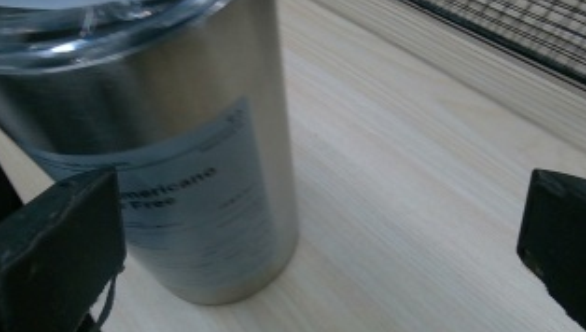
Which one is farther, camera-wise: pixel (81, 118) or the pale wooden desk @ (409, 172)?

the pale wooden desk @ (409, 172)

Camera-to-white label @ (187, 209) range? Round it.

Roughly 13cm.

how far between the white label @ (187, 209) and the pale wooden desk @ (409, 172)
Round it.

About 16cm apart.

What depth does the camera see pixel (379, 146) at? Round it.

The camera is 26cm from pixel (379, 146).

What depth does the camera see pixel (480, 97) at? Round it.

Maybe 28cm.

